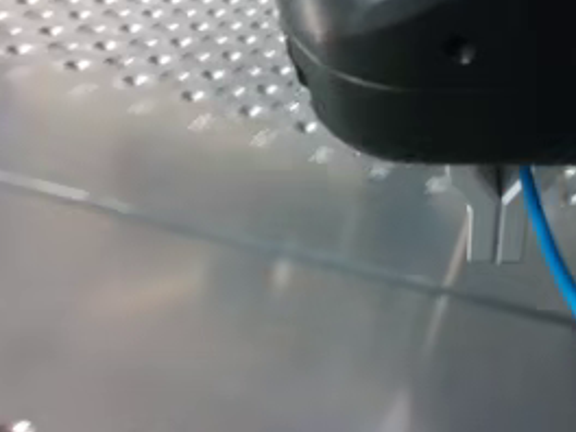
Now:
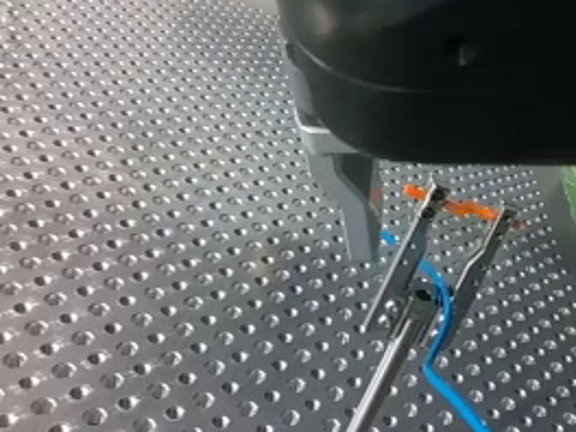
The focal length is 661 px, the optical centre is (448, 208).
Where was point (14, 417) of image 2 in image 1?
[166, 58]
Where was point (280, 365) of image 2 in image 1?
hidden
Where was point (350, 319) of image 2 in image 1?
hidden
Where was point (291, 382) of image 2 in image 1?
hidden
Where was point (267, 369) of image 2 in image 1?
hidden
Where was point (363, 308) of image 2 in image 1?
hidden
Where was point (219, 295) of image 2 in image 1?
hidden
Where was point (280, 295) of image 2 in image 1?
hidden
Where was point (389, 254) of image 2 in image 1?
hidden
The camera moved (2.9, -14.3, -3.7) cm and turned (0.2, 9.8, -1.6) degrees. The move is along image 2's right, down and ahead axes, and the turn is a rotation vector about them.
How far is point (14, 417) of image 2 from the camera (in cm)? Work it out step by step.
In image 1: (166, 58)
Lens distortion: small
Without the rotation = (166, 58) rotated by (-0.2, -9.8, 1.6) degrees = (26, 36)
Shift in y = 36 - 417 = -381 px
Pixels from centre = 36 - 208 = -172 px
Depth = (focal length × move down - pixels from centre × move ahead) / shift = (661 × (-14.3) - (-172) × (-3.7)) / (-381) = (-9452.3 - 636.4) / (-381) = -10088.7 / (-381) = 26.5 cm
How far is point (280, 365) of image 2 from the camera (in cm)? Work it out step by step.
In image 1: hidden, so can't triangulate
Estimated depth ≈ 34.2 cm
